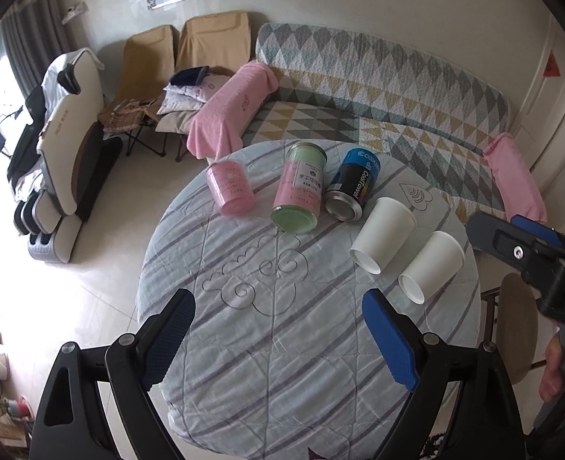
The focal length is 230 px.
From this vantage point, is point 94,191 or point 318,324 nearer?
point 318,324

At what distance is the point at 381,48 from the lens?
86.2cm

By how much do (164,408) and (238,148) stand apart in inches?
47.28

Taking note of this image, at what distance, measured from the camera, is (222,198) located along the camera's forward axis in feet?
1.05

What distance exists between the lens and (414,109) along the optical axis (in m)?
1.01

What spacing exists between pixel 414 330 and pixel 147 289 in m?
0.34

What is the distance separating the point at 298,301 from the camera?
295 millimetres

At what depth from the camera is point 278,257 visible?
326 millimetres

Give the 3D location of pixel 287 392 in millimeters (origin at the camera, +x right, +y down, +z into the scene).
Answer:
(8, 199, 234)

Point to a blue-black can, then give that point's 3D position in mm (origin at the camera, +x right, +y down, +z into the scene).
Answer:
(352, 185), at (100, -64, 318)

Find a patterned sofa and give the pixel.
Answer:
(395, 104)

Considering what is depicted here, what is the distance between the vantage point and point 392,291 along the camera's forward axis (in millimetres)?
299

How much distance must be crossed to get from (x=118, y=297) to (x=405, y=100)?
1.90 metres

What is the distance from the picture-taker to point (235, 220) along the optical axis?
0.36 meters

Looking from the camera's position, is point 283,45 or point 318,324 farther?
point 283,45

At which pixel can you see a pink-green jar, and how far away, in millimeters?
(301,188), 309 millimeters

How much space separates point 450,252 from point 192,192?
1.390ft

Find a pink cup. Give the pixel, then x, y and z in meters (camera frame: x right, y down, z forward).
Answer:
[230, 187], at (-0.073, -0.060, 0.320)

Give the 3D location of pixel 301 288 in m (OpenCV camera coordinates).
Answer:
(0.026, 0.079, 0.304)

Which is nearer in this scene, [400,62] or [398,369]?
[398,369]

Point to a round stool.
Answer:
(517, 326)

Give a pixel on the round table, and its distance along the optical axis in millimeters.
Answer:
[267,356], 258 millimeters

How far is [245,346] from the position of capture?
0.867 ft
